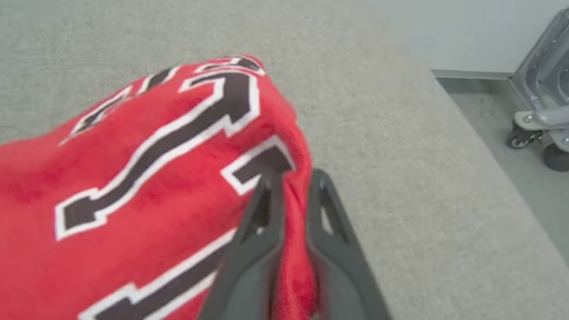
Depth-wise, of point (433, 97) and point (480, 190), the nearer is point (480, 190).
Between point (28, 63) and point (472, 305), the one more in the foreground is point (472, 305).
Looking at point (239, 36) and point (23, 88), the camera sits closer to point (23, 88).
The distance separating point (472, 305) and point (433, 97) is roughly six inches.
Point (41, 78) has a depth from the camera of eight inches.
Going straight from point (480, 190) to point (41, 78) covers ten inches.
